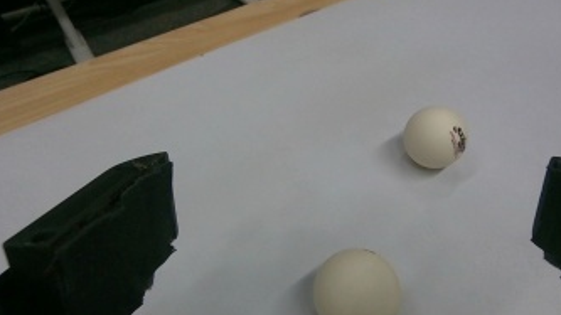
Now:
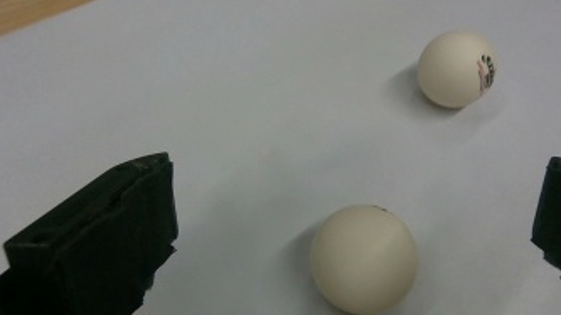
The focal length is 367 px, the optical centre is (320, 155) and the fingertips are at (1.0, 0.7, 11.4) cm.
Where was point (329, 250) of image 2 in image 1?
[327, 285]
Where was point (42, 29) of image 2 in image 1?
[95, 105]
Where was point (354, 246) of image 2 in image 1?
[347, 280]
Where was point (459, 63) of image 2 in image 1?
[436, 132]
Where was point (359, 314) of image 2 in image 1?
out of view
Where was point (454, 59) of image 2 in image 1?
[431, 129]
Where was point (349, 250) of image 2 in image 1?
[343, 283]
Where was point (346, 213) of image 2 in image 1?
[340, 255]
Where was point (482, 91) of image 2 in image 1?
[457, 155]
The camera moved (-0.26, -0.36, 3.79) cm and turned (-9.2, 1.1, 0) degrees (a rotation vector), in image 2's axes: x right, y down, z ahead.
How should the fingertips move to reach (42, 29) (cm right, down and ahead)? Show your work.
Match in image 1: (95, 105)
Lens distortion: small
Corrected for the turn = (95, 105) rotated by (9.2, -1.1, 0) degrees = (77, 42)
Parallax in x = 77 - 42 = 35 px
Pixels from centre = 77 - 320 = -243 px
Depth = (focal length * move right - pixels from centre * move ahead) / parallax = (367 * (-0.26) - (-243) * 3.79) / 35 = (-95.42 - (-920.97)) / 35 = 825.55 / 35 = 23.6 cm
Right of the camera ~ -18.1 cm
Down from the camera ~ -8.2 cm
From the fingertips = (right, down, depth) - fingertips = (-18.1, -8.2, 23.6) - (1.0, 0.7, 11.4) = (-19.1, -8.9, 12.2) cm
Would closing now pinch that exact spot? no
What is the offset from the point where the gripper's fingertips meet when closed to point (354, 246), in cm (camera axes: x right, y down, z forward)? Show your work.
Match in image 1: (347, 280)
Lens distortion: small
Corrected for the turn = (347, 280) rotated by (9.2, -1.1, 0) degrees = (339, 217)
Parallax in y = 217 - 246 = -29 px
Pixels from centre = 217 - 155 = 62 px
Depth = (focal length * move down - pixels from centre * move ahead) / parallax = (367 * (-0.36) - 62 * 3.79) / (-29) = (-132.12 - 234.98) / (-29) = -367.1 / (-29) = 12.7 cm
Right of the camera = (x - centre x) * depth / focal length = (354 - 320) * 12.7 / 367 = 1.2 cm
Down from the camera = (y - centre y) * depth / focal length = (246 - 155) * 12.7 / 367 = 3.1 cm
From the fingertips = (right, down, depth) - fingertips = (1.2, 3.1, 12.7) - (1.0, 0.7, 11.4) = (0.2, 2.4, 1.3) cm
Would closing now pinch that exact spot? no
